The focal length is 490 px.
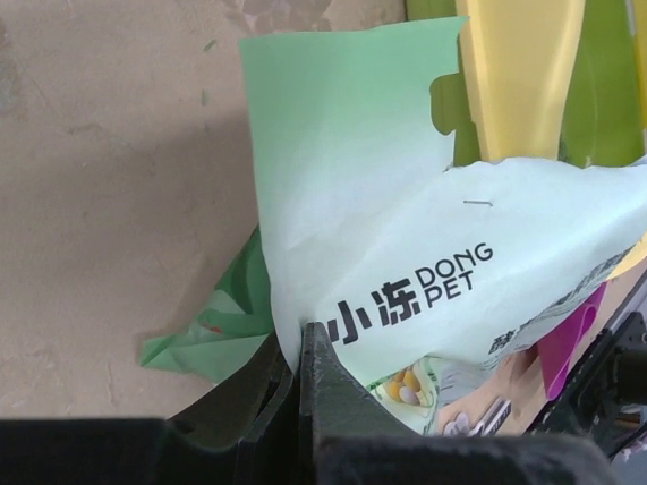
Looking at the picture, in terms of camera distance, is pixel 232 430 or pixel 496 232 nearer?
pixel 232 430

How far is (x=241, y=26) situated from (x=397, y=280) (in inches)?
9.38

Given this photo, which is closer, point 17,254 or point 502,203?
point 502,203

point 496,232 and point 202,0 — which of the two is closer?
point 496,232

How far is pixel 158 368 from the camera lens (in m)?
0.27

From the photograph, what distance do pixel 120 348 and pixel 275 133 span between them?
7.03 inches

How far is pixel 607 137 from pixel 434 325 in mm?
470

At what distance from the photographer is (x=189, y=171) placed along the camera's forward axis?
0.29m

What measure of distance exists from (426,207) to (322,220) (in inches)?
1.69

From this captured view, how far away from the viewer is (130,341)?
264 millimetres

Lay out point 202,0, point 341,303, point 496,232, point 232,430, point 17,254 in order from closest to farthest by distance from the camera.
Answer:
1. point 232,430
2. point 341,303
3. point 496,232
4. point 17,254
5. point 202,0

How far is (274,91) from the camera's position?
0.448 ft

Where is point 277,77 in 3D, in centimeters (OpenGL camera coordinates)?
(-1.3, 4.6, -13.7)

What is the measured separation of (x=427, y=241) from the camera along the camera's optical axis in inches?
6.54

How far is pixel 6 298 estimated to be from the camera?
0.759 ft

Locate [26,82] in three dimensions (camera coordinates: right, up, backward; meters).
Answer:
(-0.149, 0.081, -0.245)

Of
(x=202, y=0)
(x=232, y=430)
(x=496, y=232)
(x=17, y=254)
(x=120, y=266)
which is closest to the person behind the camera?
(x=232, y=430)

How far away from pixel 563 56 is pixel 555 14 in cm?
2.6

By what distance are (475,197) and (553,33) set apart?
194mm

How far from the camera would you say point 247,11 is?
326mm

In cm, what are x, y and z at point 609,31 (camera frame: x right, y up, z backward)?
(30.1, 22.3, -51.1)

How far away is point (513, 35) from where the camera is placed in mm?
322

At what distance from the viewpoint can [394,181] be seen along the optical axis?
0.523 feet
